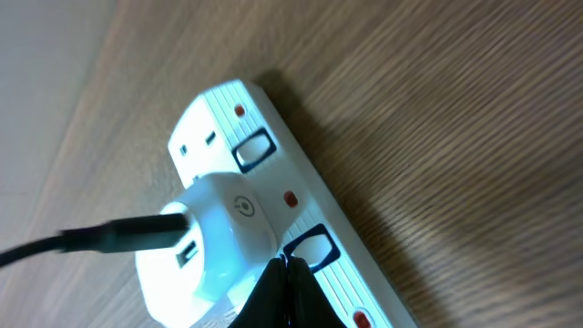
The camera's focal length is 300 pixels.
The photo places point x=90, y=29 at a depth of 30.5 centimeters.
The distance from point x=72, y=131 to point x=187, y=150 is 28.1 centimeters.
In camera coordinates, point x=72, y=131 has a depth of 35.9 centimeters.
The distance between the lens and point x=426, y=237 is 11.3 centimeters.
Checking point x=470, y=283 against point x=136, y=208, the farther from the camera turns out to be point x=136, y=208.
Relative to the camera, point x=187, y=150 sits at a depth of 17.0 centimeters.
